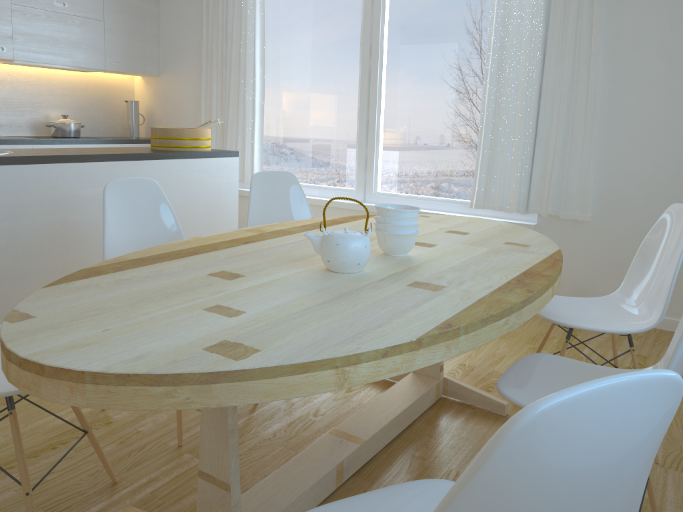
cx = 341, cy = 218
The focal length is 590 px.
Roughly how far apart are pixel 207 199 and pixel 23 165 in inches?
45.9

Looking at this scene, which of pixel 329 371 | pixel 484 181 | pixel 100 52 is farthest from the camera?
pixel 100 52

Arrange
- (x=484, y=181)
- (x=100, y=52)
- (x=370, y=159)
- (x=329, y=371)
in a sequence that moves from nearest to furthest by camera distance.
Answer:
(x=329, y=371) → (x=484, y=181) → (x=370, y=159) → (x=100, y=52)

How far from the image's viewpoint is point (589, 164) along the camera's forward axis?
3589 millimetres

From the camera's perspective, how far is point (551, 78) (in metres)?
3.66

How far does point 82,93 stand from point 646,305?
5051 millimetres

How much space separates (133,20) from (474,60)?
3195 millimetres

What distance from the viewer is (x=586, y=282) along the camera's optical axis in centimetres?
375

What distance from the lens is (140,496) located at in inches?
70.9

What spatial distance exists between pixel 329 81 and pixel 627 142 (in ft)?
7.48

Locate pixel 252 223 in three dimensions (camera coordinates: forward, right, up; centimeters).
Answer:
(289, -44, -2)

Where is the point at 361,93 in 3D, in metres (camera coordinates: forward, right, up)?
(4.57, 0.15, 0.97)

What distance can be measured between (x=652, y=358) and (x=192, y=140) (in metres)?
2.88

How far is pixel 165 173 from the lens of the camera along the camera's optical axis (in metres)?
3.39

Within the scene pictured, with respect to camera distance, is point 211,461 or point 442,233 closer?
point 211,461

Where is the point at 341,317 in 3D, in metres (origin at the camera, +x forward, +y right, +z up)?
(1.29, 0.00, -0.21)

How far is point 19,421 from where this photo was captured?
2.22 m

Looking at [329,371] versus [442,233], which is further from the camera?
[442,233]

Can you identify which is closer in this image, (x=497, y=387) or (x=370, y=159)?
(x=497, y=387)

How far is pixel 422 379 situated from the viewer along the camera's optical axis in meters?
2.48

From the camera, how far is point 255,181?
9.65 ft

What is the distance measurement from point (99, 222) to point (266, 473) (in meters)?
1.72

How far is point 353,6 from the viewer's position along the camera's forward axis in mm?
4557
